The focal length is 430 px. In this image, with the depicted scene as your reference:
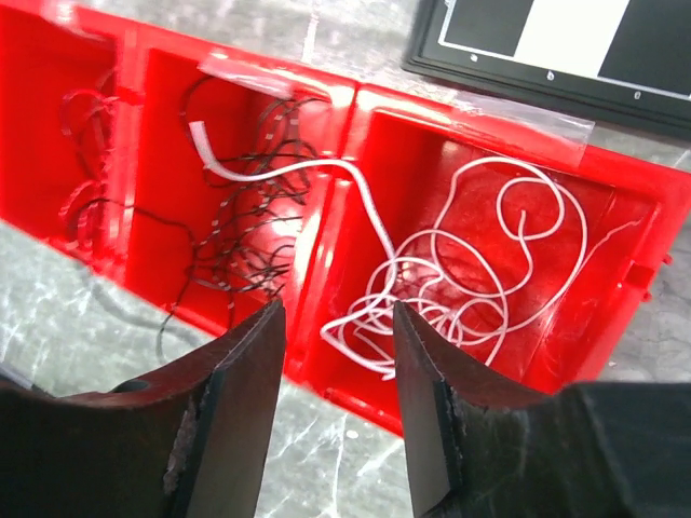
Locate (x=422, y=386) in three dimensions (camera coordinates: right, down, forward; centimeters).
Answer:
(1.3, 2.4, 7.9)

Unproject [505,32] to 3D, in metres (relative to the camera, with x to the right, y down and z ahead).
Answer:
(0.069, -0.101, 0.190)

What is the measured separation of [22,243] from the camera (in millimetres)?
409

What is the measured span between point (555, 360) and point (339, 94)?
146mm

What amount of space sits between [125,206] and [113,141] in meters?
0.034

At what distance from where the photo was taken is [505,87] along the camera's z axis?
0.196 metres

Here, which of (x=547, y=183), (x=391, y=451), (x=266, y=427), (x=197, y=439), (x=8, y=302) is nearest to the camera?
(x=197, y=439)

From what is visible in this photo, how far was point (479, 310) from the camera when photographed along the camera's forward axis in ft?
0.784

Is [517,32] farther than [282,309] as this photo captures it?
Yes

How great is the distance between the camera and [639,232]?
5.54 inches

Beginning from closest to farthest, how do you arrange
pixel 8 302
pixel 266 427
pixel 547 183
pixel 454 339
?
pixel 266 427
pixel 547 183
pixel 454 339
pixel 8 302

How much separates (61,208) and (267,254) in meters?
0.167

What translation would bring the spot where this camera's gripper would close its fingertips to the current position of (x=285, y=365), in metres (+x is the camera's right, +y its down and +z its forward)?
(-0.028, 0.034, 0.056)

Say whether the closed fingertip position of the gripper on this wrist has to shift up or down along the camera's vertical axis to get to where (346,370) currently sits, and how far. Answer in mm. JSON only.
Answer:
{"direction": "down", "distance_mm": 49}

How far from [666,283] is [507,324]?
0.077m

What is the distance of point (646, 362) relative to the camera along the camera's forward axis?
21.4cm

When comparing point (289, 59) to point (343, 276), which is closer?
point (343, 276)

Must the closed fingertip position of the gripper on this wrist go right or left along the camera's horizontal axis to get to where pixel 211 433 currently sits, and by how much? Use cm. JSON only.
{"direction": "left", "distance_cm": 1.9}

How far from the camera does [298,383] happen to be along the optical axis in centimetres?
20.7

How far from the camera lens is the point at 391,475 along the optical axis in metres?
0.292

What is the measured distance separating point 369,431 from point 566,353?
16.2 cm

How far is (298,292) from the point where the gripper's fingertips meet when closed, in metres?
0.049

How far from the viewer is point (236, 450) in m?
0.087

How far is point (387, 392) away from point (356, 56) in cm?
19.4

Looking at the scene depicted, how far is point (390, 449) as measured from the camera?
0.946ft

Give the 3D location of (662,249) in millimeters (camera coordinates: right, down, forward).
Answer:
(100, -2, 136)

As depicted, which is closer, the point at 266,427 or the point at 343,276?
the point at 266,427
